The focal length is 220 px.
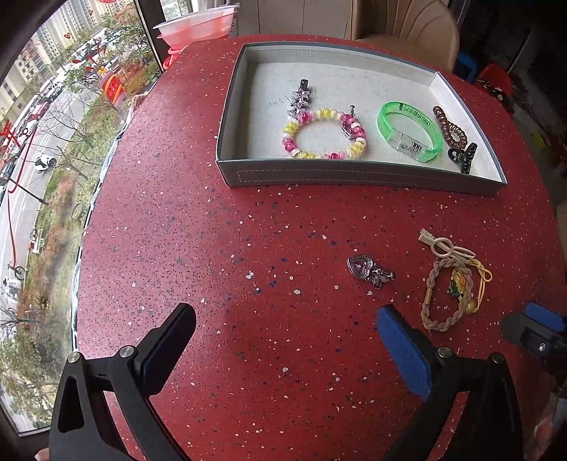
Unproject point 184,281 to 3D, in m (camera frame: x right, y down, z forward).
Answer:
(-0.075, 0.029, 0.146)

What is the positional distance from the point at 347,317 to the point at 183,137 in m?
0.219

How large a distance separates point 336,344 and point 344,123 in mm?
185

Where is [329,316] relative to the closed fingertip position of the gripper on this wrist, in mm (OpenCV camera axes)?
(30, 16, 11)

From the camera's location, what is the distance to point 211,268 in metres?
0.150

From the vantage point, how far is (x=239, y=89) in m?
0.188

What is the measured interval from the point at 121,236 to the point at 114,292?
5.0cm

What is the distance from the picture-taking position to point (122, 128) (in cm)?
66.7

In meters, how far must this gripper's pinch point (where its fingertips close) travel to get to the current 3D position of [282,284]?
0.018

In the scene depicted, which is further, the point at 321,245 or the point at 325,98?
the point at 325,98

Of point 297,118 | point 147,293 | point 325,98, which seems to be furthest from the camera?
point 325,98

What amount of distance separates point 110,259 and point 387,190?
9.89 inches

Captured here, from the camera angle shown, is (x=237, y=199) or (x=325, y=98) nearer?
(x=237, y=199)

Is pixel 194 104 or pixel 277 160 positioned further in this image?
pixel 194 104

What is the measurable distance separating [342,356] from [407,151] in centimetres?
18.7

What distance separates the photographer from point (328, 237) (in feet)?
0.517

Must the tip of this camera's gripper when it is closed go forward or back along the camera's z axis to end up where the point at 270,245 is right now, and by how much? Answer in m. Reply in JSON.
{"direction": "forward", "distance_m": 0.025}

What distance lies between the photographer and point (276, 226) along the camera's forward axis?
159mm

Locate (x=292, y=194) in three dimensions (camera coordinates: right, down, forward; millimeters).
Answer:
(5, -37, 167)

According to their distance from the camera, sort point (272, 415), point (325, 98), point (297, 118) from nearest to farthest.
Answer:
1. point (272, 415)
2. point (297, 118)
3. point (325, 98)

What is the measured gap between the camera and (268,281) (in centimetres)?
14.8

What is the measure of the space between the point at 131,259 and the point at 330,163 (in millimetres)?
172

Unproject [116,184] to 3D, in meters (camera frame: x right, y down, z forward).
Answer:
(-0.174, -0.059, 0.169)

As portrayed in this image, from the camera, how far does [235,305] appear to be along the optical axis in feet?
0.469

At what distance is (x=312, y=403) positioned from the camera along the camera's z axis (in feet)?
0.406

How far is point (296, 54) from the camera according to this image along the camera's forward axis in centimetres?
21.2

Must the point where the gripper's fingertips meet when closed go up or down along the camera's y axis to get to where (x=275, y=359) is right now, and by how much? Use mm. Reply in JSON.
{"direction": "down", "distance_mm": 44}
